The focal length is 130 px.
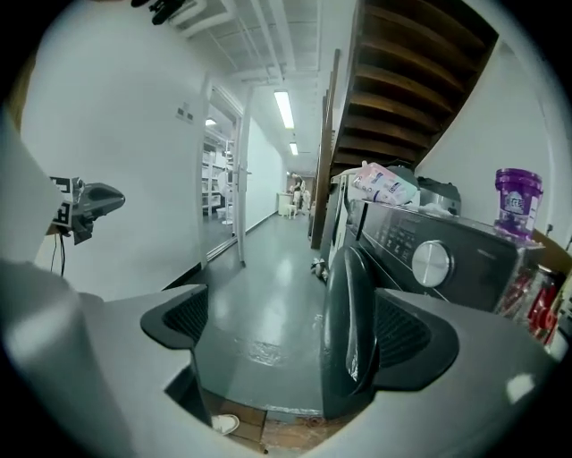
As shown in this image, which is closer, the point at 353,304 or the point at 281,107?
the point at 353,304

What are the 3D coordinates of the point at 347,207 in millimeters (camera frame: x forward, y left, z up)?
(872, -426, 112)

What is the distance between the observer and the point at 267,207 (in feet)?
11.969

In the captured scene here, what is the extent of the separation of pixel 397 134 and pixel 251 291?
2.208 m

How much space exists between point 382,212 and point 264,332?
3.008 ft

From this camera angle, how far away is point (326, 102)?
4.822 feet

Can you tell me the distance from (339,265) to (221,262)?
1.430 meters

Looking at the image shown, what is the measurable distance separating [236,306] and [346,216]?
104.5 centimetres

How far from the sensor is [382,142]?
1303 mm

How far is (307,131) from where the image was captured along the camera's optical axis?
10.156 ft

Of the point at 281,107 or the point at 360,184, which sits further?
the point at 281,107

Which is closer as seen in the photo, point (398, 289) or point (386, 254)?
point (398, 289)

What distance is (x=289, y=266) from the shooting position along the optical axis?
1.533 metres

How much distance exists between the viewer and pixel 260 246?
201.1cm

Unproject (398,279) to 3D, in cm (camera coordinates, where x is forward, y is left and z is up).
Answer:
(19.1, -20.5, -10.2)

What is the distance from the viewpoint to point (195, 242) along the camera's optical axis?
1.202 m

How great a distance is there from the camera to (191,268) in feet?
3.745

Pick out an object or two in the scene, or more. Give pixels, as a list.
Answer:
- round silver knob [431, 264]
- purple bottle [518, 201]
